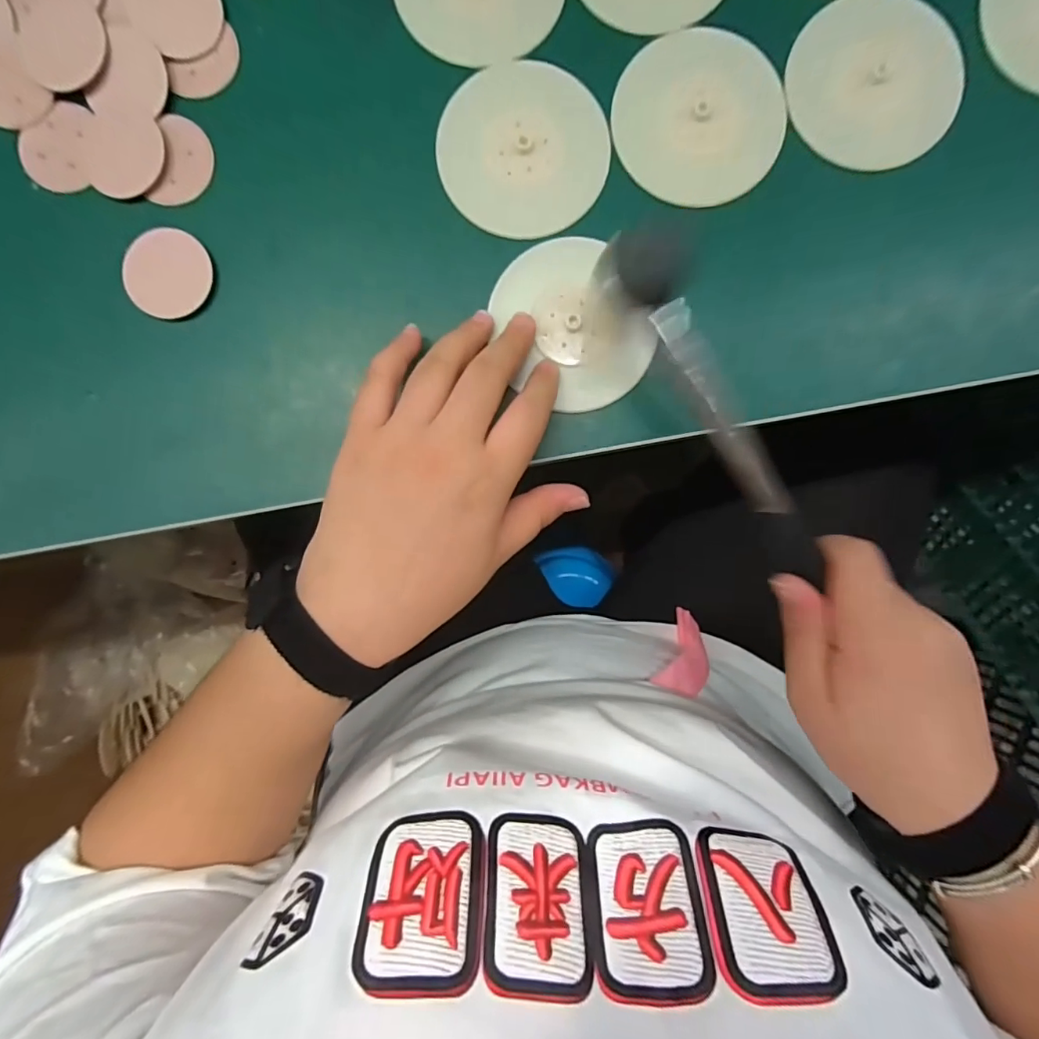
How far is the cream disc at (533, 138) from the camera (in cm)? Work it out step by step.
Edge pixels: (525, 59), (525, 240)
Real size ≈ 9.2 cm
Size in the image = 240 − 59 = 181 px
Focal length ≈ 510 px
Distance from the camera = focal length × real size ÷ size in the image = 510 × 9.2 ÷ 181 = 25.9 cm
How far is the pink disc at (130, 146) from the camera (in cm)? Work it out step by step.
Edge pixels: (125, 107), (125, 200)
Real size ≈ 4.7 cm
Size in the image = 200 − 107 = 93 px
Distance from the camera = focal length × real size ÷ size in the image = 510 × 4.7 ÷ 93 = 25.8 cm
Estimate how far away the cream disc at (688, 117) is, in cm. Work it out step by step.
Edge pixels: (699, 26), (699, 208)
Real size ≈ 9.2 cm
Size in the image = 208 − 26 = 182 px
Distance from the camera = focal length × real size ÷ size in the image = 510 × 9.2 ÷ 182 = 25.8 cm
